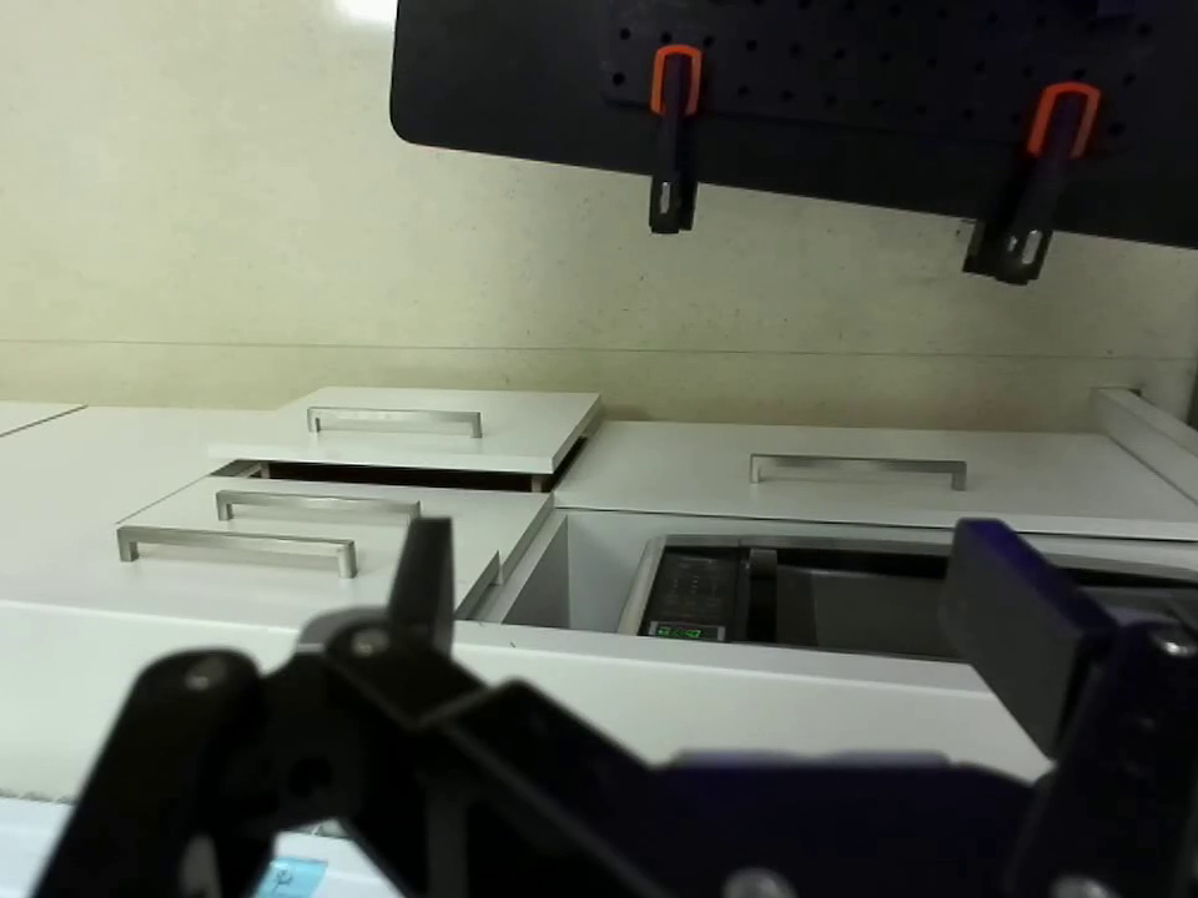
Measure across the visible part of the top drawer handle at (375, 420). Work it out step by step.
Physical size ≈ 23.4 cm
Opposite edges: (307, 418), (480, 425)
Size in the image = √((480 − 307)² + (425 − 418)²) = 173 px
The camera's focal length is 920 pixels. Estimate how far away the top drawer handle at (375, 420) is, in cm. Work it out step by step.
Depth = focal length × physical size ÷ size in the image = 920 × 23.4 ÷ 173 = 124.4 cm
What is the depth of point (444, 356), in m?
1.608
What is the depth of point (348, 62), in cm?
148.8
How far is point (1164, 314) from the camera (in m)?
1.327
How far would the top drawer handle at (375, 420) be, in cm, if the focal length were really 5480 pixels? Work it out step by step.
Depth = focal length × physical size ÷ size in the image = 5480 × 23.4 ÷ 173 = 741.2 cm
